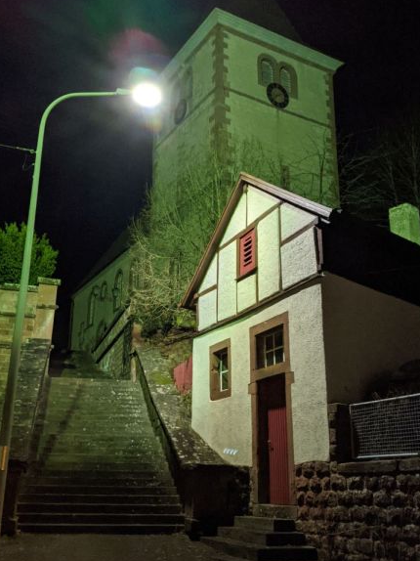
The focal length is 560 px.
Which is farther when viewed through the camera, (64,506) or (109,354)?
(109,354)

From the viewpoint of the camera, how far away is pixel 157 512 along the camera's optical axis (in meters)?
10.2

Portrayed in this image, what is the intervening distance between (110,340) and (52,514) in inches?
631

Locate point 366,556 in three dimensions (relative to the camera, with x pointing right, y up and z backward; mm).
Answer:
(2020, -3563, -7364)

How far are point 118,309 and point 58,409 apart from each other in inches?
555

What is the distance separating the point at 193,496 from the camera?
9818 millimetres

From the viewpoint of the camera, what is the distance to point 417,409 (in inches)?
295

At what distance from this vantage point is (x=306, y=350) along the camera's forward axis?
9544 mm

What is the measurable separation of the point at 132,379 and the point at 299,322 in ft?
31.6

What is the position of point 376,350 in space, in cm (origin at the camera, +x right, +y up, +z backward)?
(286, -120, -976)

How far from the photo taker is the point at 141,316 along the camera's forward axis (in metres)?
19.9

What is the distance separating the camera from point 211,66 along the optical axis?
1101 inches

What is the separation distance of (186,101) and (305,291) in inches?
897

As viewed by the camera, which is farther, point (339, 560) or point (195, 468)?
point (195, 468)

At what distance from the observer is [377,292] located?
1025 centimetres

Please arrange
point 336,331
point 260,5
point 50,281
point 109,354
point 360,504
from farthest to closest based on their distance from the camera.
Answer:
point 260,5 → point 109,354 → point 50,281 → point 336,331 → point 360,504

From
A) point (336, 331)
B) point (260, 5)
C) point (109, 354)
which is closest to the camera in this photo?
point (336, 331)

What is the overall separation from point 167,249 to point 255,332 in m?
9.86

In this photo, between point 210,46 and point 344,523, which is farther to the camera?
point 210,46

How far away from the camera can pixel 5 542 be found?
27.2ft

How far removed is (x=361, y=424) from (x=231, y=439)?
3.74 m

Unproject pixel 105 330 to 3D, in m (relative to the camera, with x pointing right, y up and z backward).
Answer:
(-5.31, -2.56, -28.41)

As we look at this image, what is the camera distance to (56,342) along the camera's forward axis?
40893 millimetres
